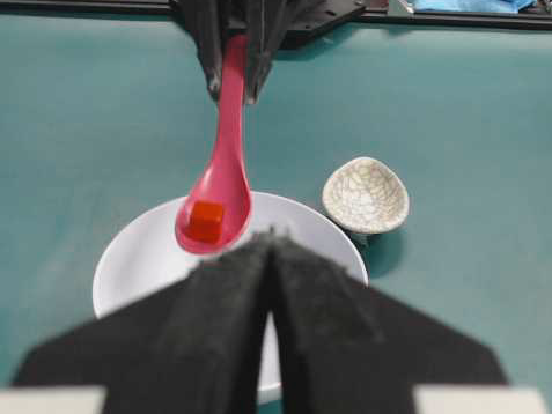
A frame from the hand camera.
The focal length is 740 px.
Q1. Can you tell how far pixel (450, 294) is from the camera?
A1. approximately 44.6 cm

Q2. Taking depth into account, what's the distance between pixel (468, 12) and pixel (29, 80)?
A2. approximately 42.3 cm

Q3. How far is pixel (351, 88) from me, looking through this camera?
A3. approximately 62.7 cm

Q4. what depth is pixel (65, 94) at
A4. approximately 59.8 cm

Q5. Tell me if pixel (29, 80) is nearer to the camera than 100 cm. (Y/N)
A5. Y

